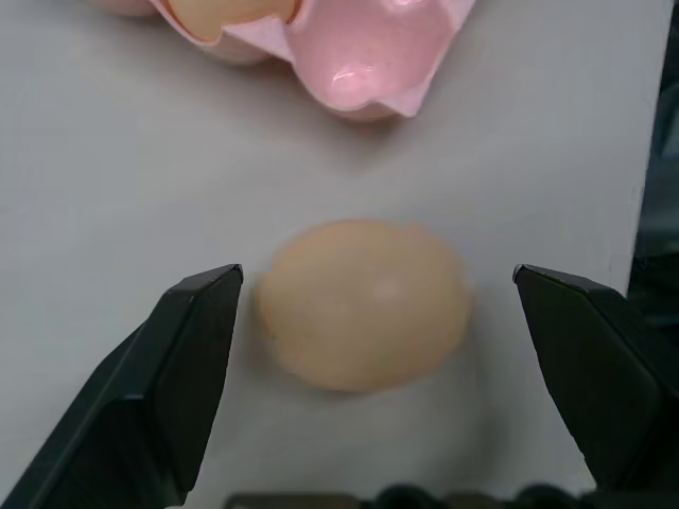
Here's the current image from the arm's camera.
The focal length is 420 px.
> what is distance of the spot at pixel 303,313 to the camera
3.7 inches
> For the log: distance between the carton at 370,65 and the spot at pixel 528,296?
3.7 inches
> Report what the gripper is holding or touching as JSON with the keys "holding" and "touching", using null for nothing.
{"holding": null, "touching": null}
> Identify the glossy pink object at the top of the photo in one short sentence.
It is an egg holder with rounded cups.
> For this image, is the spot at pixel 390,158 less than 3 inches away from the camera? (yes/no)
no
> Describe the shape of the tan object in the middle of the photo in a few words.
Roughly oval, slightly lumpy
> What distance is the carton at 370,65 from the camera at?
5.5 inches
